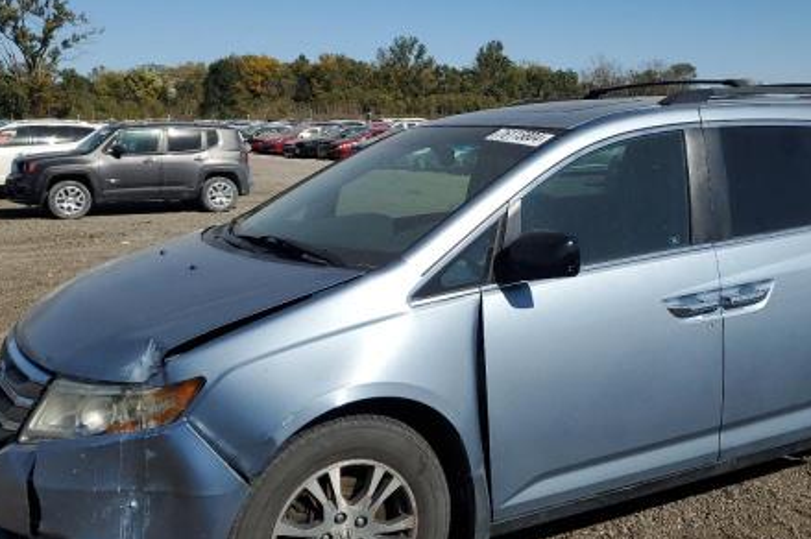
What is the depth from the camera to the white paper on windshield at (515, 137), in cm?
377.7
